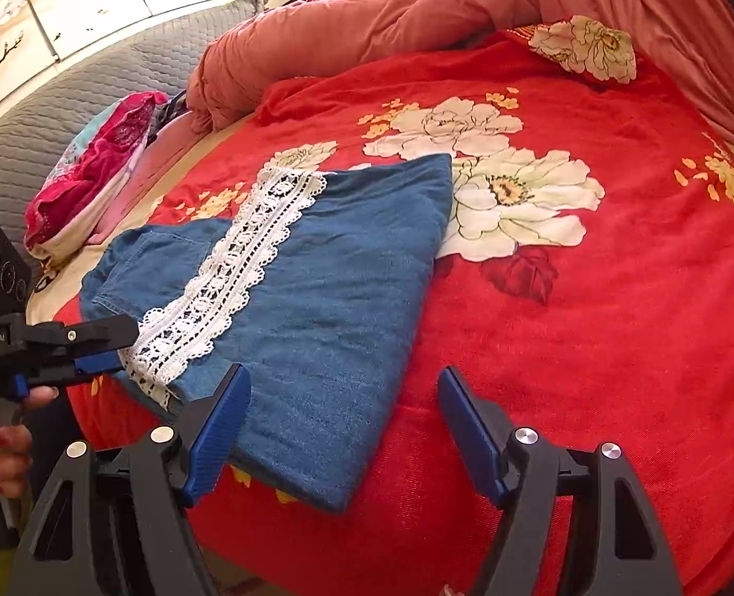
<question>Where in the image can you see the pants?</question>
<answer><325, 301></answer>
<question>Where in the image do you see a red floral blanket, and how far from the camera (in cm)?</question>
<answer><582, 363>, 11.2 centimetres</answer>
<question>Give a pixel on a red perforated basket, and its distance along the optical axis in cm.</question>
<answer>Not in the image</answer>
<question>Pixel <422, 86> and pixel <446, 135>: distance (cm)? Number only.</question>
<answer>18.9</answer>
